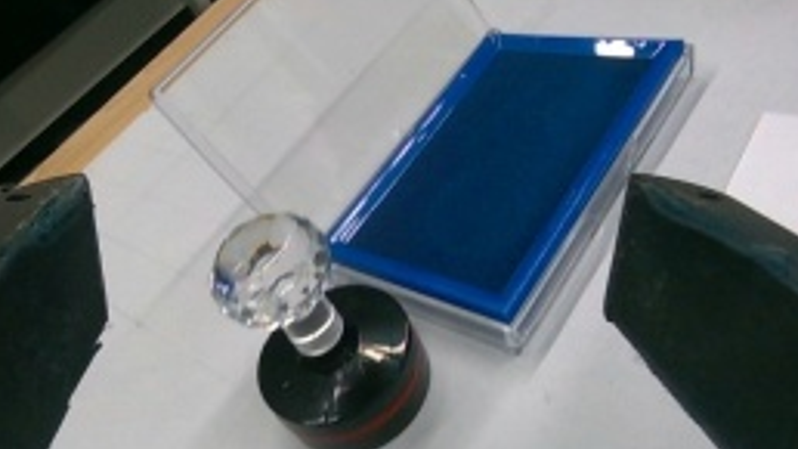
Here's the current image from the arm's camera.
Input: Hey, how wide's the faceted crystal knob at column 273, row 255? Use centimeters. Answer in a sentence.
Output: The estimated width of the faceted crystal knob at column 273, row 255 is 3.2 cm.
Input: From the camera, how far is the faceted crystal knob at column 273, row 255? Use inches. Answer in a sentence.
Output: Seen from the camera, the faceted crystal knob at column 273, row 255 lies at a depth of 6.9 in.
